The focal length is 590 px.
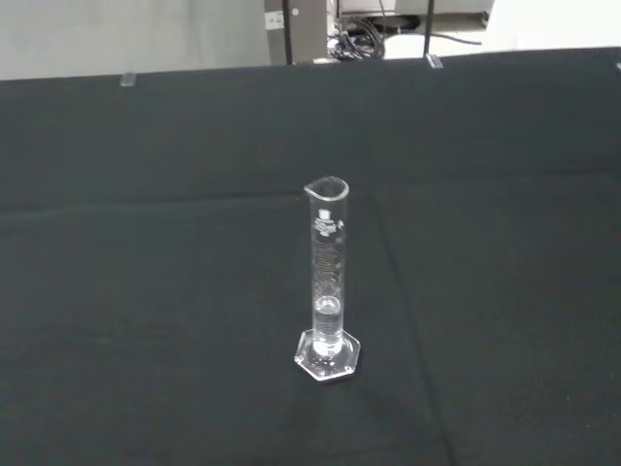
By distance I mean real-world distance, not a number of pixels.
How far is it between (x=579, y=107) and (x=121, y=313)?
698 millimetres

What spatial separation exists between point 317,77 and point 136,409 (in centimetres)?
61.6

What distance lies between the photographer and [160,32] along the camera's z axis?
1.86m

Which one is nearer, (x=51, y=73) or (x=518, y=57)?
(x=518, y=57)

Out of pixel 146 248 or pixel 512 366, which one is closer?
pixel 512 366

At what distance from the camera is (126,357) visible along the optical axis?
0.55 meters

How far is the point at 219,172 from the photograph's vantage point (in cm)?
76.5

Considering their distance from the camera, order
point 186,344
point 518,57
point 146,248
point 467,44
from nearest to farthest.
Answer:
point 186,344
point 146,248
point 518,57
point 467,44

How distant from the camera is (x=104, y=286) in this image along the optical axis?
620 millimetres

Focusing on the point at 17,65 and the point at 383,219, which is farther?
the point at 17,65

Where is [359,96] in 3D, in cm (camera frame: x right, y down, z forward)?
(7.1, -21.0, 90.7)

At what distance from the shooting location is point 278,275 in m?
0.63

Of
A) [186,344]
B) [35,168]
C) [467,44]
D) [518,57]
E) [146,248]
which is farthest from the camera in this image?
[467,44]

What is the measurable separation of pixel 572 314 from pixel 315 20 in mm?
1740

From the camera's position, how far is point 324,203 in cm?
41.2

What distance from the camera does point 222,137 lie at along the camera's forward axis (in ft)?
2.71

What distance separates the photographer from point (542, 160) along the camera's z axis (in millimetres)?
777

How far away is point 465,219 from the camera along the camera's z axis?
692 mm

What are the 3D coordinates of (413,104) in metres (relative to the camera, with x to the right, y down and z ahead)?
(0.150, -0.194, 0.888)

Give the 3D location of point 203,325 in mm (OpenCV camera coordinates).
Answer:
(-107, 90, 580)

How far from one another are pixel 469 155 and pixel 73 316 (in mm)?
520

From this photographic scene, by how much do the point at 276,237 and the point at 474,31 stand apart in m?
2.17

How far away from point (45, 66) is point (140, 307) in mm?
1479
